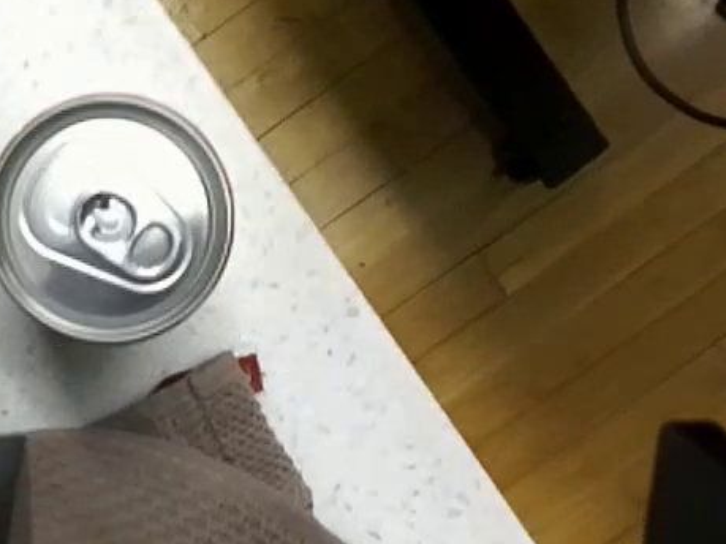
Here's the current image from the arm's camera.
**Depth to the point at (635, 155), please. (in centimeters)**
128.3cm

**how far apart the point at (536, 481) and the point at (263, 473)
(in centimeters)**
95.4cm

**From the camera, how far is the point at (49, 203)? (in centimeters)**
28.0cm

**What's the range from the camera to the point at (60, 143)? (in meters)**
0.281m

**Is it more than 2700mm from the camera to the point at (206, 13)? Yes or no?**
no

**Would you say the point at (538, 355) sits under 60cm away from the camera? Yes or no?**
no

